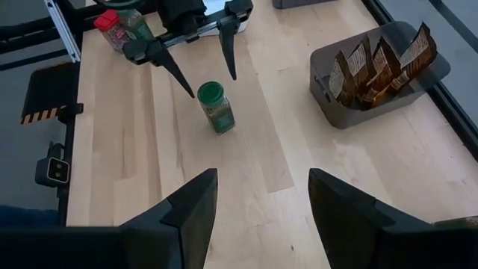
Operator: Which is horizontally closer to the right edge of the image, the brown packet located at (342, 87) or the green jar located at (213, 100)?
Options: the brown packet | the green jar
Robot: the brown packet
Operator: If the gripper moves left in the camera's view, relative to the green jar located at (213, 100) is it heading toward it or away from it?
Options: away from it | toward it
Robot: toward it
